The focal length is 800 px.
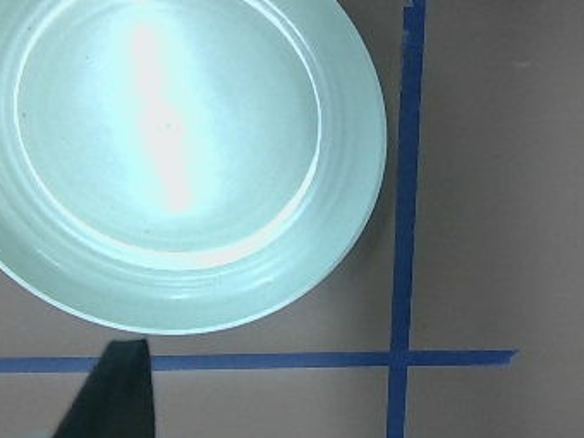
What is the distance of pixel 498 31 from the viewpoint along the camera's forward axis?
34.7 cm

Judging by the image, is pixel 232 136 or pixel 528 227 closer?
pixel 232 136

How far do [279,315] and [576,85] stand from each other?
0.186 m

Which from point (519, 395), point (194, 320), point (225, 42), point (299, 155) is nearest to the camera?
point (225, 42)

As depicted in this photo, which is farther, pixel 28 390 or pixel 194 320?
pixel 28 390

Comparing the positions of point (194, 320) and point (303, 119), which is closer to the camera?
point (303, 119)

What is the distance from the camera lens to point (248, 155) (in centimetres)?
37.2

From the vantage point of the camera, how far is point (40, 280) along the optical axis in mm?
387

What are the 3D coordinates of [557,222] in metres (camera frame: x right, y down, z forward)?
(0.131, 0.002, 0.392)

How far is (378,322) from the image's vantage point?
422 mm

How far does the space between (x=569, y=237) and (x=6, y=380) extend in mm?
304

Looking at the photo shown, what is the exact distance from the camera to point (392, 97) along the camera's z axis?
363 millimetres

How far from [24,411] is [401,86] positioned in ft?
0.892

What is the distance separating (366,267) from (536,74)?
0.413ft

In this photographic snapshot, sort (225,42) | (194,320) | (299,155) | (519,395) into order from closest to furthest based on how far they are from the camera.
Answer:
(225,42)
(299,155)
(194,320)
(519,395)

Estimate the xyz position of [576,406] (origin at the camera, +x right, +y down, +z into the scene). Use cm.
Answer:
(15.8, 10.4, 44.6)

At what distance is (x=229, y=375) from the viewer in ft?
1.444

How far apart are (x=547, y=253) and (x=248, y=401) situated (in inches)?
7.04

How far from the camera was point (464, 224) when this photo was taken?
0.393m

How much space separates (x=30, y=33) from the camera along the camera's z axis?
34.3 cm

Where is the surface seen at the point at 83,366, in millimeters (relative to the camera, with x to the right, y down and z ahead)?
(-110, 78, 439)

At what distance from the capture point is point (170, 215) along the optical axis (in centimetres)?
38.7

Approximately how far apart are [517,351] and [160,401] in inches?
7.67
